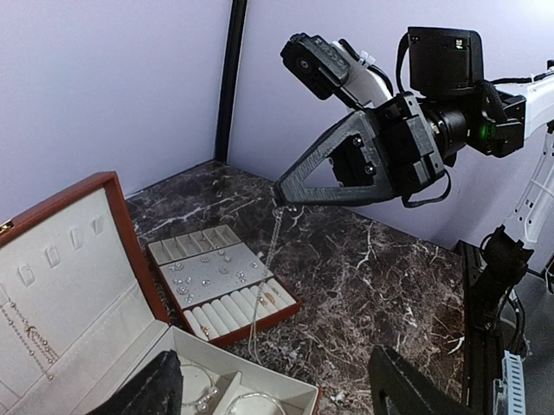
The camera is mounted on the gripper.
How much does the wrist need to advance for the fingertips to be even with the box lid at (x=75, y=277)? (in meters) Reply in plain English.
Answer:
The approach-axis offset between the TCP and the box lid at (x=75, y=277) is 0.098 m.
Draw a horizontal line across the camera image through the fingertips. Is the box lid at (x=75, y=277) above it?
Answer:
Yes.
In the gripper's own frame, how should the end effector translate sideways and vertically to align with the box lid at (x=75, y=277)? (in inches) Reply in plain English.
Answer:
The in-plane displacement from the gripper axis to the box lid at (x=75, y=277) amounts to 6.3 in left and 1.8 in down.
